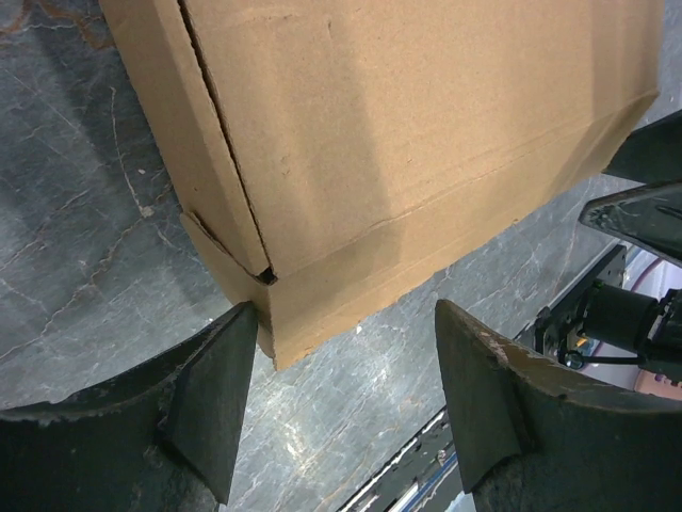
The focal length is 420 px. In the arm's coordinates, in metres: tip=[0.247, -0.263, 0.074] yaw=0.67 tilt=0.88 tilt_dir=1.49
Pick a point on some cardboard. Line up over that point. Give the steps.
Cardboard: pixel (352, 143)
Spot straight below the gripper: (335, 306)
Gap right in the image ≈ -0.002 m
Gap up in the image ≈ 0.057 m
Image right, in the arm's axes = (cos(yaw), sin(yaw)) = (cos(0.67), sin(0.67)) = (0.784, 0.621)
Image up, in the arm's axes = (-sin(yaw), cos(yaw)) = (-0.621, 0.784)
Move = gap right * image right + gap up * image up = -0.002 * (0.784, 0.621) + 0.057 * (-0.621, 0.784) = (-0.037, 0.043) m
Goal = tip + move = (0.247, -0.263) + (-0.037, 0.043) = (0.210, -0.220) m
Distance to move = sqrt((-0.037)^2 + 0.043^2) = 0.057 m
Lined up to begin with (within 0.02 m)? 0.057 >= 0.02, so no
